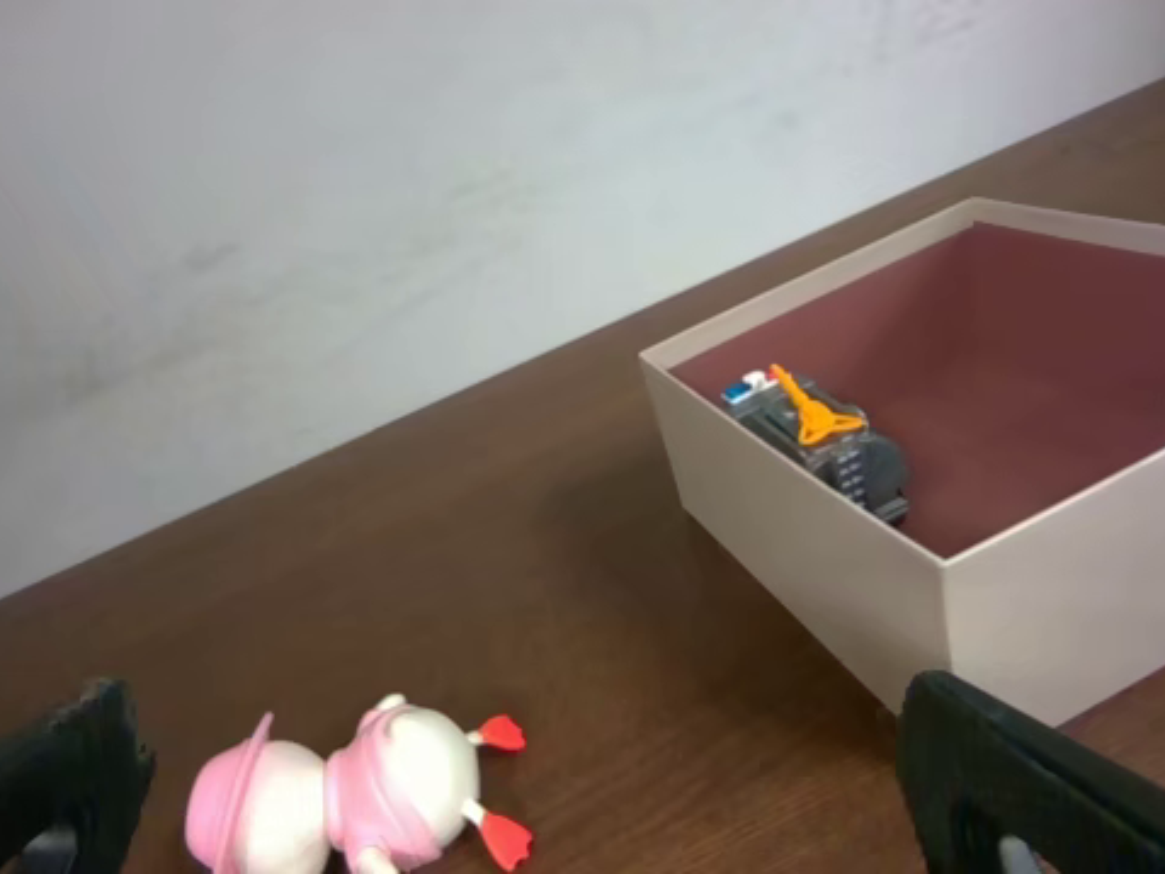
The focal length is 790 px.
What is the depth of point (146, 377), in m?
0.571
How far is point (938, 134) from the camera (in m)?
0.674
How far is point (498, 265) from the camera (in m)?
0.612
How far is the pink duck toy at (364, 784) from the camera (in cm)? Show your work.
Real size ≈ 10.1 cm
Edge pixels: (194, 788), (475, 782)
Apparent size = √((475 − 194)² + (788 − 782)²) = 281 px
Depth = focal length × real size ÷ apparent size = 790 × 10.1 ÷ 281 = 28.4 cm
